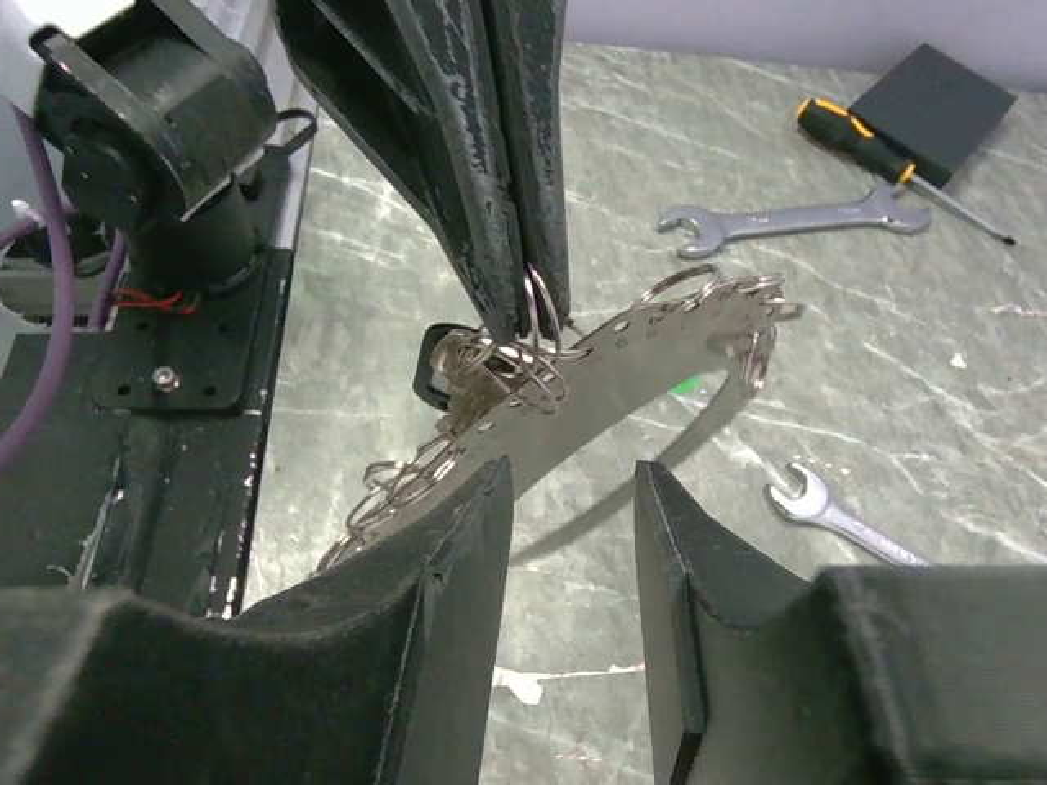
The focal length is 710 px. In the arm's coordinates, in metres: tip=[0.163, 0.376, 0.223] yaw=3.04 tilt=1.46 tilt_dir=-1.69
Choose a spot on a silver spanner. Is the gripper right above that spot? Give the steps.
Silver spanner: at (720, 228)
Spot straight below the gripper: (510, 683)
Gap right in the picture ≈ 0.125 m
Gap up in the picture ≈ 0.304 m
Picture right, in the arm's axes = (cos(yaw), sin(yaw)) = (cos(3.04), sin(3.04)) = (-0.995, 0.101)
Picture up, in the arm's axes = (-sin(yaw), cos(yaw)) = (-0.101, -0.995)
Move = gap right · picture right + gap up · picture up = 0.125 · (-0.995, 0.101) + 0.304 · (-0.101, -0.995) = (-0.155, -0.290) m
Target = tip + move = (0.163, 0.376) + (-0.155, -0.290) = (0.008, 0.086) m
Distance to move = √((-0.155)² + (-0.290)²) = 0.329 m
Lined up (within 0.02 m)? 0.329 ≥ 0.02, so no
